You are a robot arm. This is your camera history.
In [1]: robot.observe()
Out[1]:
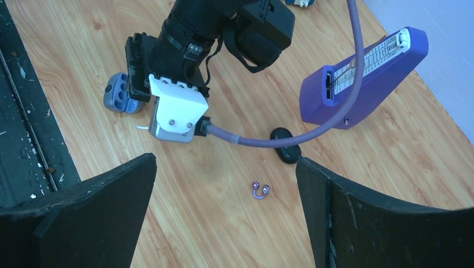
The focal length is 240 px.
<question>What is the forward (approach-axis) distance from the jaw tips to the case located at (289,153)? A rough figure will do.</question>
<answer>146 millimetres</answer>
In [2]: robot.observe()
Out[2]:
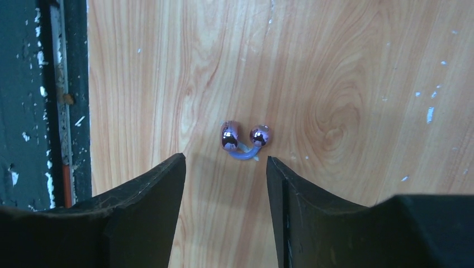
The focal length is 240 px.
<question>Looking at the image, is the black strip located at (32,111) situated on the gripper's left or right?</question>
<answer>left</answer>
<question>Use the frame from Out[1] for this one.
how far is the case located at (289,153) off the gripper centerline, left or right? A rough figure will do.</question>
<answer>right 96 millimetres</answer>
